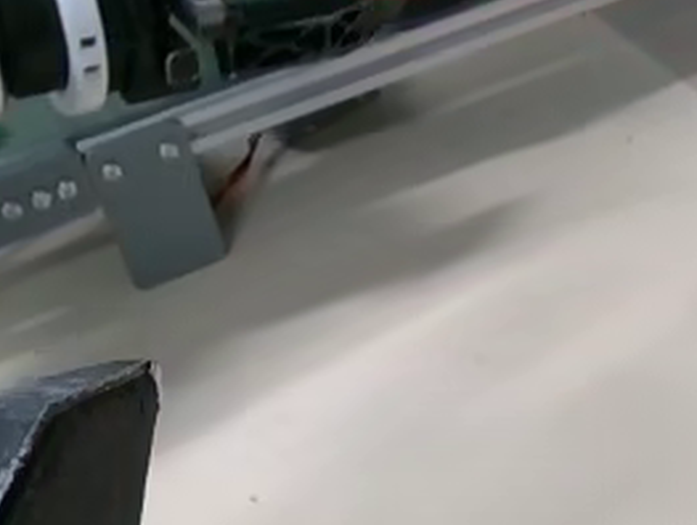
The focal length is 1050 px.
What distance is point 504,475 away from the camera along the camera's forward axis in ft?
1.037

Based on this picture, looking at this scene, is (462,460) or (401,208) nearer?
(462,460)

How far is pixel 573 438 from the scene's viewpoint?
1.059ft

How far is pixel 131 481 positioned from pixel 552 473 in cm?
23.6

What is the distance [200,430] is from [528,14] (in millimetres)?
214

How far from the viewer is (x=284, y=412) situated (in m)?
0.357

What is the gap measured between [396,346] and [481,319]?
32mm

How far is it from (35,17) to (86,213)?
0.079 meters

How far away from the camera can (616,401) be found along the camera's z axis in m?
0.332

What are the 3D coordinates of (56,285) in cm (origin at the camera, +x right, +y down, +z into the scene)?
(-11.9, 1.0, 43.9)

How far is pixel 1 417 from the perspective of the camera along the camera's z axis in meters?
0.076

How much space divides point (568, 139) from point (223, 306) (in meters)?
0.165

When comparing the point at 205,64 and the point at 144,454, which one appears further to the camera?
the point at 205,64

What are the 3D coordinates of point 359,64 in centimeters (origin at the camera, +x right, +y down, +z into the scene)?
(0.5, -7.6, 41.6)

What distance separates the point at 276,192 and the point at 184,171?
0.062 metres

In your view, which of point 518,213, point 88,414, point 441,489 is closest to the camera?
point 88,414

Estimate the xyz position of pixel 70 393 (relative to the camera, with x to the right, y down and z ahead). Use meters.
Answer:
(-0.021, 0.010, 0.081)

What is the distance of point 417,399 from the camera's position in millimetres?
351

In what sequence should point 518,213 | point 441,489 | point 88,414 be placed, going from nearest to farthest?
point 88,414 → point 441,489 → point 518,213

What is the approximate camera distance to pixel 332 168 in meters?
0.468

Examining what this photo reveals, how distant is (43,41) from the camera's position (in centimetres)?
34.9

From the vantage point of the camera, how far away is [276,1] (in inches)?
15.61

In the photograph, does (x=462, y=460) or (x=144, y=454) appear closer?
(x=144, y=454)
